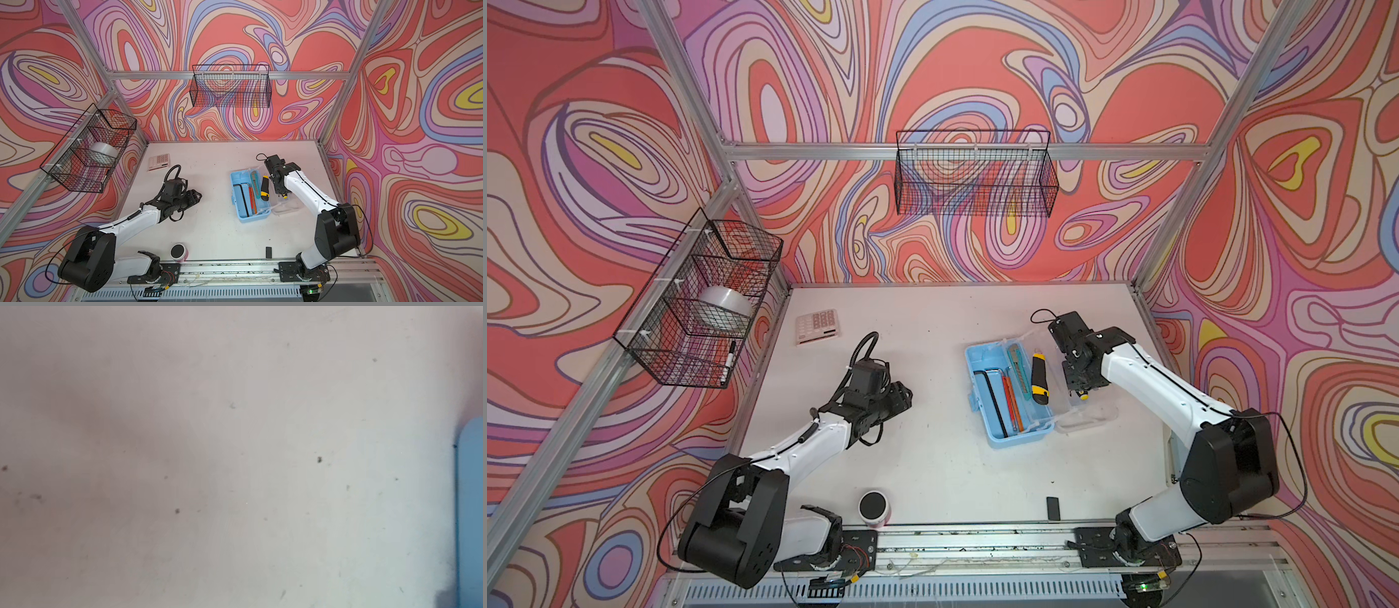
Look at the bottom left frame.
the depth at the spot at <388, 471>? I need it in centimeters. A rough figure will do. About 22 centimeters
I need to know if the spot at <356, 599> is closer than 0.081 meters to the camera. No
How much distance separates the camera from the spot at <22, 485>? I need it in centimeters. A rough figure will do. About 13 centimeters
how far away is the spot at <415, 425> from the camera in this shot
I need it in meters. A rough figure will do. About 0.23 meters
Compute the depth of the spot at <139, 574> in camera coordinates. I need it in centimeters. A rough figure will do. About 14 centimeters
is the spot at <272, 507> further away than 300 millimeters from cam No
